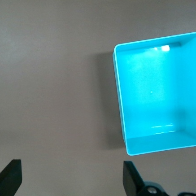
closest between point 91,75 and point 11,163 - point 11,163
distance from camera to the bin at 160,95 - 599mm
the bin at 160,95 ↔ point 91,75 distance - 242mm
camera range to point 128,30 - 561mm
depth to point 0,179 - 111mm
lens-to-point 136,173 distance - 126mm
